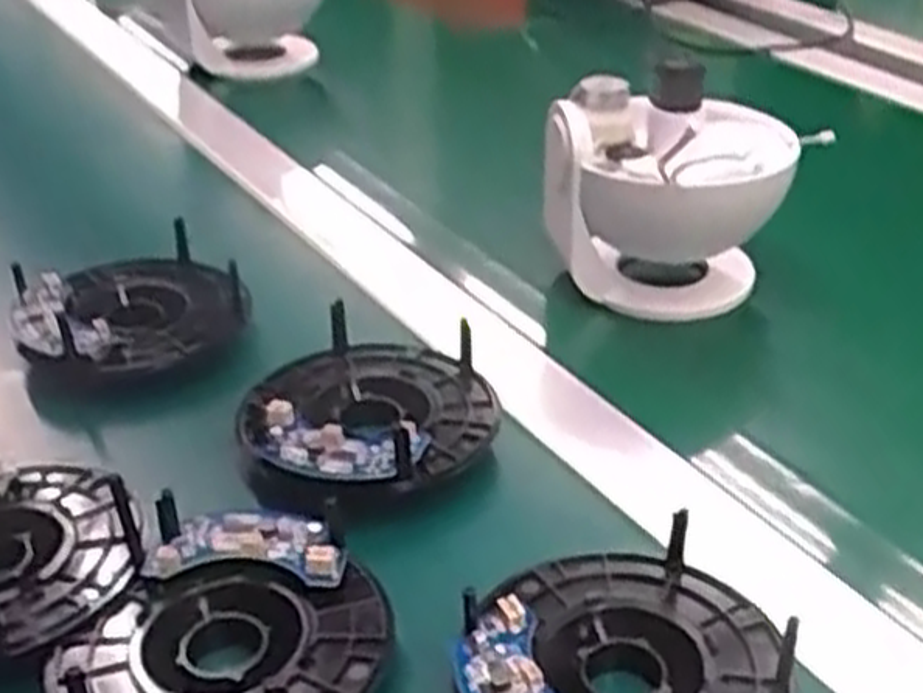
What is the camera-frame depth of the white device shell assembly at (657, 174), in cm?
58.7
